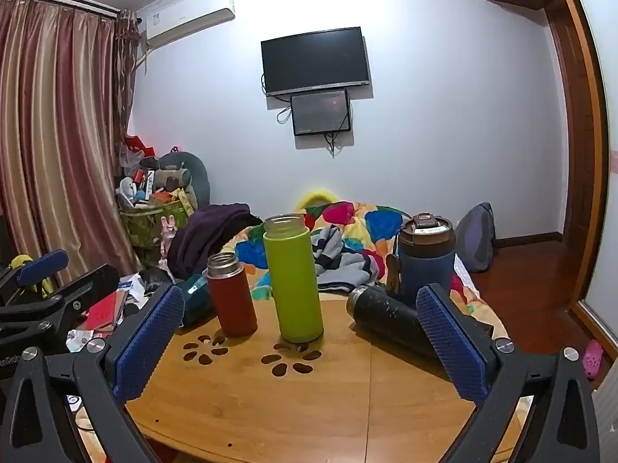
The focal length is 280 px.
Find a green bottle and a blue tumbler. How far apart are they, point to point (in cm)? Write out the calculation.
Green bottle: at (287, 242), depth ≈ 33.8 cm
Blue tumbler: at (427, 237), depth ≈ 31.1 cm
Gap across the image ≈ 17.1 cm
Depth gap = 33.8 − 31.1 = 2.7 cm
Straight-line distance = √(gap across the image² + depth gap²) = √(17.1² + 2.7²) = 17.3 cm
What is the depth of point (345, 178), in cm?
197.0
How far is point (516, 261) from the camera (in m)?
1.580
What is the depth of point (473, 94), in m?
1.599
